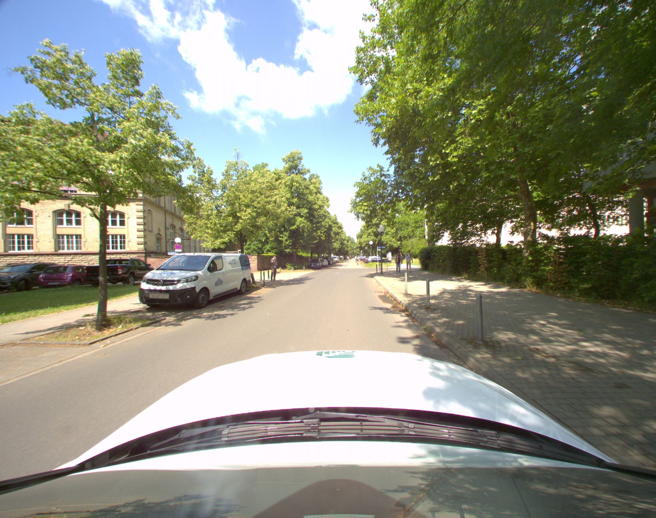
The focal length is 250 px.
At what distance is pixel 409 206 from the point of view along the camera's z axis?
17234 mm

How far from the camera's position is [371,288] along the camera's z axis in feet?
39.6

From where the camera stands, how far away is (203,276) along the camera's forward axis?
27.4 feet

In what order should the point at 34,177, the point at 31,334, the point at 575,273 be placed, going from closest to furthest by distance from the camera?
the point at 34,177 → the point at 31,334 → the point at 575,273

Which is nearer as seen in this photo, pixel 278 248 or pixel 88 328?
pixel 88 328

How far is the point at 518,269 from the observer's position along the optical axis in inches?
430

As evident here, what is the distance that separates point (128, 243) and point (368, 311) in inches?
1137

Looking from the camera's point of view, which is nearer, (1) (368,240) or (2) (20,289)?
(2) (20,289)

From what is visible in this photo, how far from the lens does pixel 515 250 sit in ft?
36.0

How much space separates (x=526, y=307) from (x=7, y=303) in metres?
17.2

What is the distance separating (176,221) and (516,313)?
42325 millimetres

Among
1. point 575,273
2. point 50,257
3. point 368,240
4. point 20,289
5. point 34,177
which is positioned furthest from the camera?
point 368,240

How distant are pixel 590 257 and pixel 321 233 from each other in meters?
33.6

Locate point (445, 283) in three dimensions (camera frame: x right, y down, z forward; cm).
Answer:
(534, 124, 1162)

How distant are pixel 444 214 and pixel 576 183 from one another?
20.6m

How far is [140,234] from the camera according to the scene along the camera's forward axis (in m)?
25.7

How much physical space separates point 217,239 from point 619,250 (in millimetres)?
13365

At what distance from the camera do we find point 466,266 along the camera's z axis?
54.6 ft

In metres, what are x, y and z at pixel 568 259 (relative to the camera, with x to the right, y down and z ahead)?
(7.85, 0.06, 8.16)

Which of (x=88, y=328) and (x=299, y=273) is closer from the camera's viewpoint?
(x=88, y=328)

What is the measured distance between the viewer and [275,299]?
9531mm

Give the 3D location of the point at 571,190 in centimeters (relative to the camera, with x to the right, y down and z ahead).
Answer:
(757, -209, 777)

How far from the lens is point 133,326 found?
5895mm
